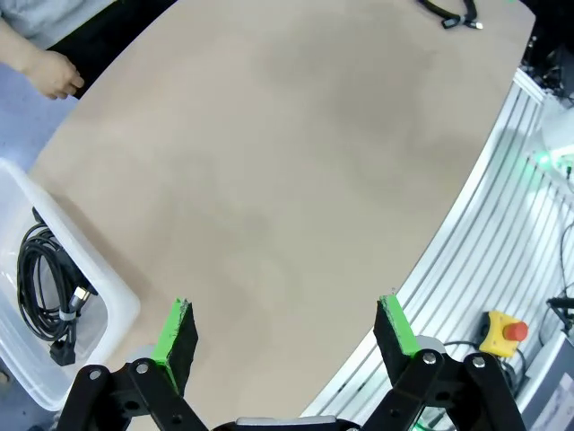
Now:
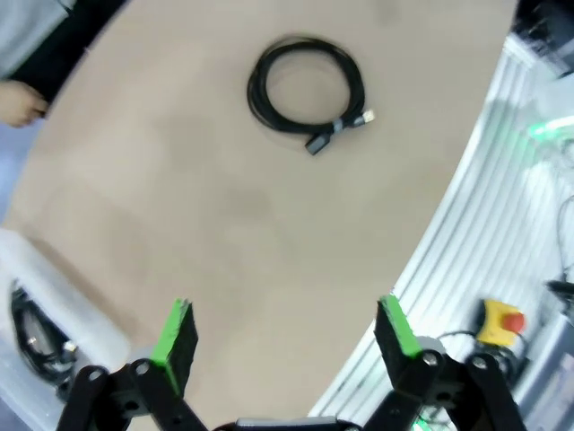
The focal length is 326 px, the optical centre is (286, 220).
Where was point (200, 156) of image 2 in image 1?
[236, 135]
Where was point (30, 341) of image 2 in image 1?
[35, 294]
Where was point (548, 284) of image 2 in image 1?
[550, 301]
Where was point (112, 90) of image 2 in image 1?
[159, 69]
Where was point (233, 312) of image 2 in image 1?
[249, 285]
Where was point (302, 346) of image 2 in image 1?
[314, 326]
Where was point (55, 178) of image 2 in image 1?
[90, 140]
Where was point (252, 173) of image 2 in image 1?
[283, 155]
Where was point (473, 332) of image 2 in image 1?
[475, 343]
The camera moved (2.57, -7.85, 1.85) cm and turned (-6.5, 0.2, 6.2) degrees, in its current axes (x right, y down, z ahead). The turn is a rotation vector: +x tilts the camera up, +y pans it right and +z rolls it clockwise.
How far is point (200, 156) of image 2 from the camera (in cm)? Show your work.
Match in image 1: (236, 135)
Lens distortion: small
Corrected for the turn = (236, 135) rotated by (6.5, -0.2, -6.2) degrees = (222, 100)
Disparity in y = 100 − 156 = -56 px
Pixels from centre = 100 − 220 = -120 px
Depth = (focal length × move down − pixels from centre × move ahead) ÷ disparity = (326 × (-7.85) − (-120) × 1.85) ÷ (-56) = (-2559.1 − (-222)) ÷ (-56) = -2337.1 ÷ (-56) = 41.7 cm
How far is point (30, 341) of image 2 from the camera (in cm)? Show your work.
Match in image 1: (35, 294)
Lens distortion: too large to triangulate
Depth by eye ≈ 38.8 cm
